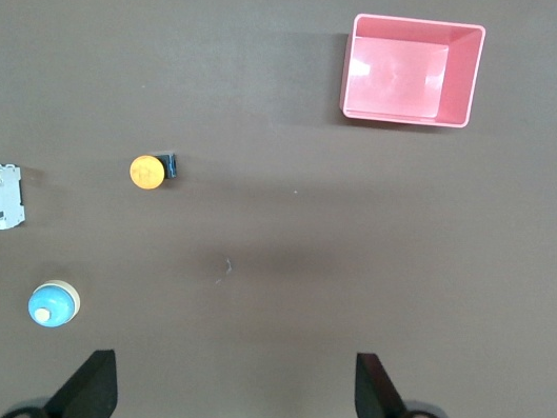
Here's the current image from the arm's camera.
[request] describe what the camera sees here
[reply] A top-down view of a plain grey surface with a pink bin, a small yellow round-topped item, a blue and white rounded object, a pale blue piece at the left edge and two black gripper fingers at the bottom.
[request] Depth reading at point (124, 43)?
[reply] About 0.501 meters
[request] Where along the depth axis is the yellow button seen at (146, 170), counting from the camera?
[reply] About 0.460 meters
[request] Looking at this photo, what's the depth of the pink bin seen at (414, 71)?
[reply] About 0.524 meters
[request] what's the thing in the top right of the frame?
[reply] It's an empty pink plastic bin.
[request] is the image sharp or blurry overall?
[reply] Fairly sharp
